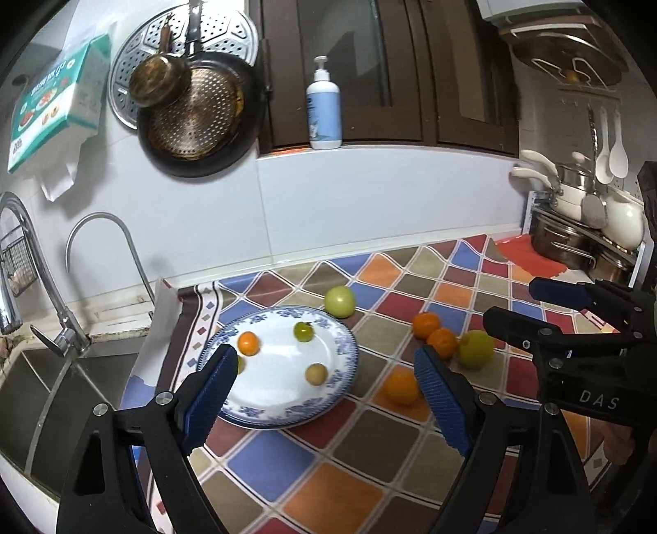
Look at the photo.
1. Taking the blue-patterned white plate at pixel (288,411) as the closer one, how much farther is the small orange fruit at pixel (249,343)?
approx. 77 mm
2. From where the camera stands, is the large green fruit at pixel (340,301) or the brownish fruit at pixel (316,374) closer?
the brownish fruit
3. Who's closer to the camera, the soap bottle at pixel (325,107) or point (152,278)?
the soap bottle at pixel (325,107)
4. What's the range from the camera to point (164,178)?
approx. 353 mm
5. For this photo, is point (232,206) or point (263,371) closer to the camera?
point (263,371)
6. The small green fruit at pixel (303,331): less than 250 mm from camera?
no
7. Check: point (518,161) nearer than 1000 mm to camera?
yes
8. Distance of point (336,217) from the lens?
approx. 469 mm
